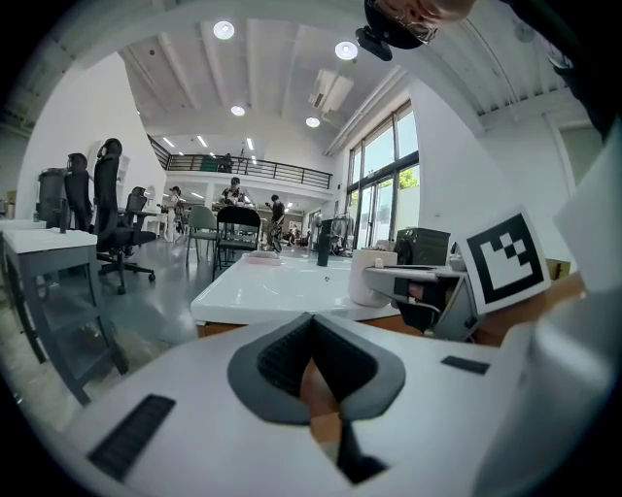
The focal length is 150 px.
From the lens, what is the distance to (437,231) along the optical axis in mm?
1385

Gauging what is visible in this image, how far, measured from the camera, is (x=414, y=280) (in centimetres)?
13.4

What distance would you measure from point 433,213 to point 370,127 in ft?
12.618

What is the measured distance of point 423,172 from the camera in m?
2.127

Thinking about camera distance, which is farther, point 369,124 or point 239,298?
point 369,124

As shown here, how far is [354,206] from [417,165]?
258.5 centimetres

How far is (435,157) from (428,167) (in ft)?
0.738

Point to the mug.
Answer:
(360, 282)

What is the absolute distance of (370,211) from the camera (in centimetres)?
405.4

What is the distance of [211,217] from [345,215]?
3.980 meters

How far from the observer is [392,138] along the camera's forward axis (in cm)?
321.2

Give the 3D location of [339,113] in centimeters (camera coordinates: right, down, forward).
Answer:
(103.2, -475.9, 413.6)

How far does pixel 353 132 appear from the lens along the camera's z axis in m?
4.481

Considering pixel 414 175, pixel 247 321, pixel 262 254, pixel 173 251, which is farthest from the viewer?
pixel 414 175

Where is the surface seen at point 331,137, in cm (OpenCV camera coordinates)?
(95.4, -491.9, 572.5)

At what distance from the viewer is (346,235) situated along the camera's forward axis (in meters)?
4.669

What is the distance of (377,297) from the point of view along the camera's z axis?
0.213 metres

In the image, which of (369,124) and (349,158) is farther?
(349,158)
